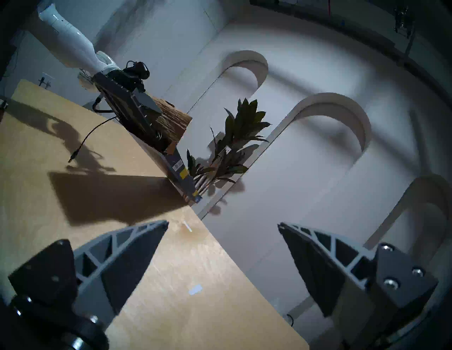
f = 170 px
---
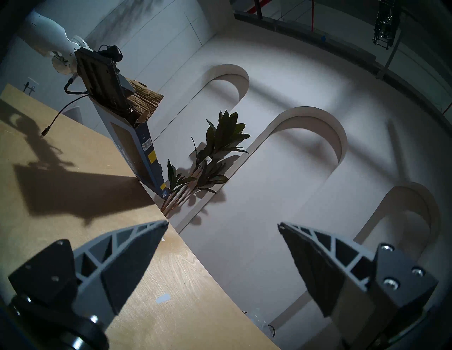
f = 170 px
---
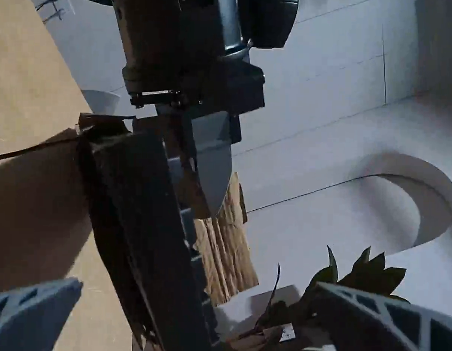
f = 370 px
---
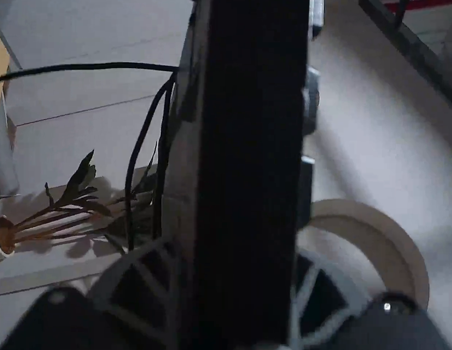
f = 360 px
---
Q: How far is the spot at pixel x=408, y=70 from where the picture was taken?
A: About 2.49 m.
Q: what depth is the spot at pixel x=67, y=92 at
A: About 2.64 m.
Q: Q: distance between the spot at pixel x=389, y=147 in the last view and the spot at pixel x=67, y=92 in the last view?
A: About 2.33 m.
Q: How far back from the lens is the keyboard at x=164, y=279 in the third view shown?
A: About 0.18 m.
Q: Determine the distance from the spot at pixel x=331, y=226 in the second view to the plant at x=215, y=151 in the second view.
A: About 1.27 m.
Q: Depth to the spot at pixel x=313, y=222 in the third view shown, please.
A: About 2.39 m.
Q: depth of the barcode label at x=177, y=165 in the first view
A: About 0.45 m.
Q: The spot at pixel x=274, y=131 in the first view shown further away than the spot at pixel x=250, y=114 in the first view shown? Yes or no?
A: Yes.
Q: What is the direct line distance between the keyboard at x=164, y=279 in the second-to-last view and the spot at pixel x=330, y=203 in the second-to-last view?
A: About 2.43 m.
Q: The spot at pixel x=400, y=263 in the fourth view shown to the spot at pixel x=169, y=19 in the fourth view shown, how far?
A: About 2.28 m.
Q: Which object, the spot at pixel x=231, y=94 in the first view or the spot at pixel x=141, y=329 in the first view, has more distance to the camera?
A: The spot at pixel x=231, y=94 in the first view.
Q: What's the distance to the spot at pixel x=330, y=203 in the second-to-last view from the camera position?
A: About 2.48 m.
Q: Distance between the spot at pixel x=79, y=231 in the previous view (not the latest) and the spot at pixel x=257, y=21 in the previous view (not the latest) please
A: About 0.44 m.
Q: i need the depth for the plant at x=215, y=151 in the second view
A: About 1.76 m.
